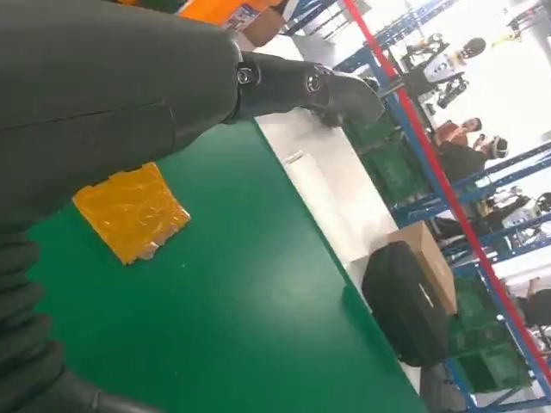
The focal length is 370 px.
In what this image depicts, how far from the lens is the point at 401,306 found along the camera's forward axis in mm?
788

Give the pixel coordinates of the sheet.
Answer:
[131, 211]

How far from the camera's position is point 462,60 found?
9.731ft

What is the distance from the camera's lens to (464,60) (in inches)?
116.74

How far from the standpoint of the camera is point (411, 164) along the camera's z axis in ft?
7.314

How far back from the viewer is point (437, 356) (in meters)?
0.799

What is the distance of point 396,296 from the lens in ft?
2.595
